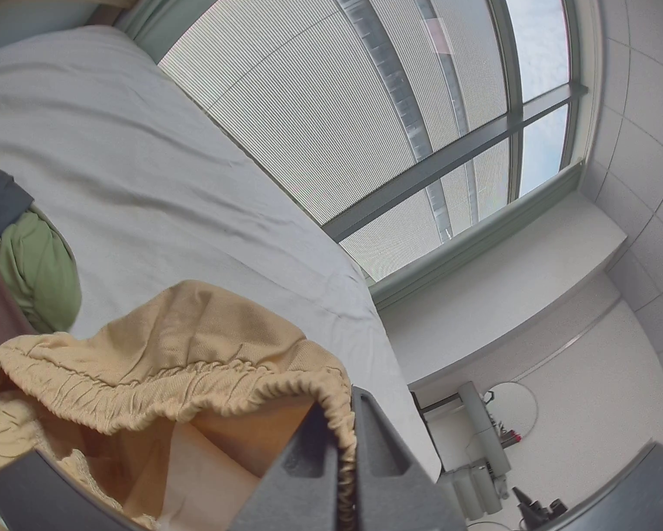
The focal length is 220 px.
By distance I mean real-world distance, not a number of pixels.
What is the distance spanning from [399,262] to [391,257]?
0.13 m

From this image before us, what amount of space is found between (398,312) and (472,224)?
43.58 inches

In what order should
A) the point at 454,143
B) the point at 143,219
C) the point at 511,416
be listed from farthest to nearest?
1. the point at 511,416
2. the point at 454,143
3. the point at 143,219

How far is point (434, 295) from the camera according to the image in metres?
2.06

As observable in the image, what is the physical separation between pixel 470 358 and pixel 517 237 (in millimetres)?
1308

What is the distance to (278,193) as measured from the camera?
40.84 inches

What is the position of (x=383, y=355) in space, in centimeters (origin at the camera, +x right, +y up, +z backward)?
(25.8, -45.0, -105.3)

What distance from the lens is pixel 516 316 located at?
1584mm

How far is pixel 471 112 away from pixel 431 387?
8.645ft

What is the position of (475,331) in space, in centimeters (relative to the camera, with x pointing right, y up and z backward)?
(128.1, -58.5, -172.3)

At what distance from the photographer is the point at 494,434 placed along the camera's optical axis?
1.45m

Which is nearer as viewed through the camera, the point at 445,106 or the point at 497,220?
the point at 445,106

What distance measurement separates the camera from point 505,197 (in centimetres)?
171.3

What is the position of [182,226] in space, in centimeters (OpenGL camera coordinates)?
(-29.0, 7.6, -39.0)

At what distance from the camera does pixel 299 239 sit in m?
0.93

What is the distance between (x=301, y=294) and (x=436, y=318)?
5.645 feet

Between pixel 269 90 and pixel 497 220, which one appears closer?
pixel 269 90

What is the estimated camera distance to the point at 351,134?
3.756ft

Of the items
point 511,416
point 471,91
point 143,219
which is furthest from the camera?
point 511,416

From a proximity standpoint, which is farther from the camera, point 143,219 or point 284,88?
point 284,88

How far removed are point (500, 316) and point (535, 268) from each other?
600mm

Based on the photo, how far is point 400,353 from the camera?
197.3 centimetres

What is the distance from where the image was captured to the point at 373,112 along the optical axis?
1.07 metres
